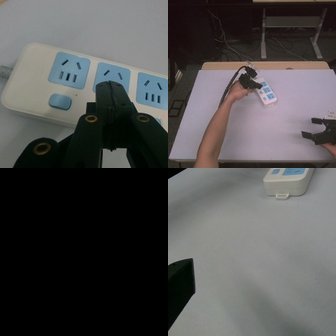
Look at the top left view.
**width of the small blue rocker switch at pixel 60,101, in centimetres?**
Approximately 1.1 centimetres.

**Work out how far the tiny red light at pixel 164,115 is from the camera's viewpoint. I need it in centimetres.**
Approximately 14.3 centimetres.

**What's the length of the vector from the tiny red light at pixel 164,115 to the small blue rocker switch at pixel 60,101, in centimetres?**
Approximately 9.7 centimetres.

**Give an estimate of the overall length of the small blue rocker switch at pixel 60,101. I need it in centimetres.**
Approximately 1.9 centimetres.

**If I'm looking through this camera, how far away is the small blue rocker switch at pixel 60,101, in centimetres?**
Approximately 13.2 centimetres.

